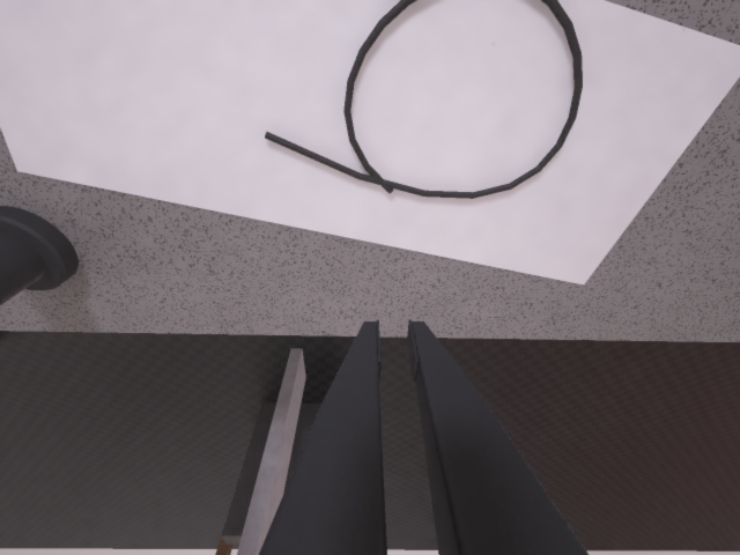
end effector tip to the spot at pixel 540,0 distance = 264 mm.
the spot at pixel 116,251 offset from the fingertips along pointing direction = 213 mm.
the spot at pixel 116,251 offset left or right of the gripper = Left 275 mm.
the spot at pixel 679,234 side relative to gripper (left/right) = Right.
depth at the spot at pixel 679,234 = 332 mm.
